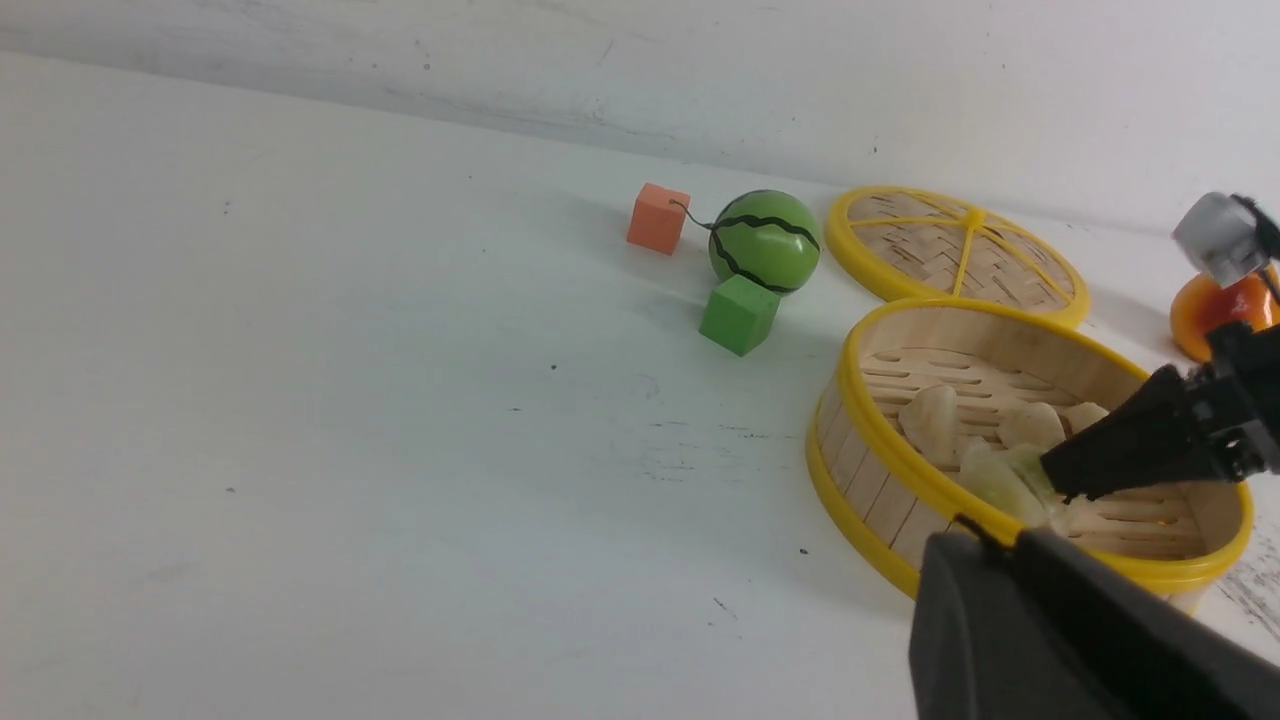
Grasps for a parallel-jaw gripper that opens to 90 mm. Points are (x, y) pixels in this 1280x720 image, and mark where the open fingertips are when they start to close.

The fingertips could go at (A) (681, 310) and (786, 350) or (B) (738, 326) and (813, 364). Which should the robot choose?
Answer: A

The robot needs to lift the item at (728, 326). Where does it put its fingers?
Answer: [[701, 308], [772, 348]]

